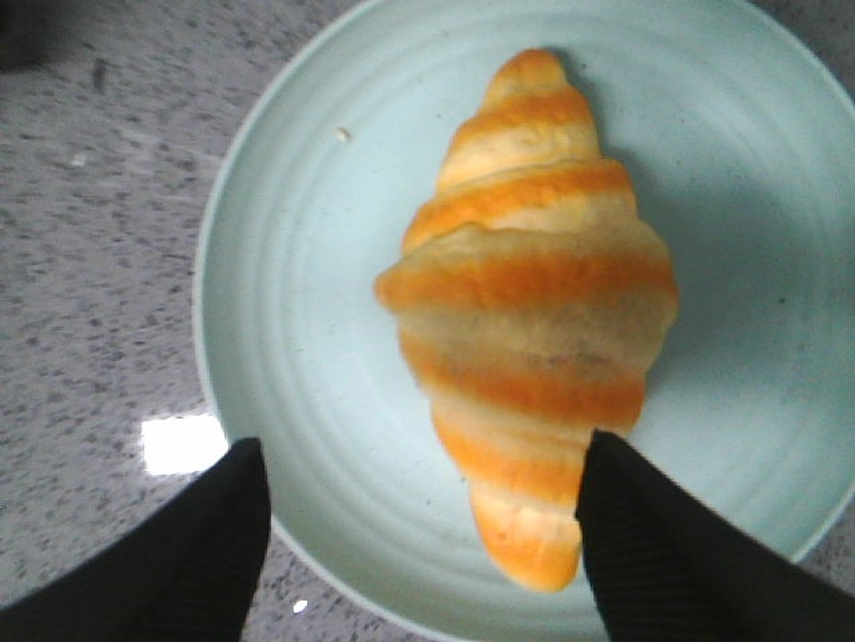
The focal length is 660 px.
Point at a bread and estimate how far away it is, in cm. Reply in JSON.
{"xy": [529, 290], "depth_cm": 16.1}
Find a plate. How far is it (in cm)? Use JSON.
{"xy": [728, 126], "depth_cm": 19.4}
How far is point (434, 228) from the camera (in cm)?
17.9
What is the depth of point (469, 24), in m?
0.202
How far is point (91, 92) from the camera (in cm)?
23.1
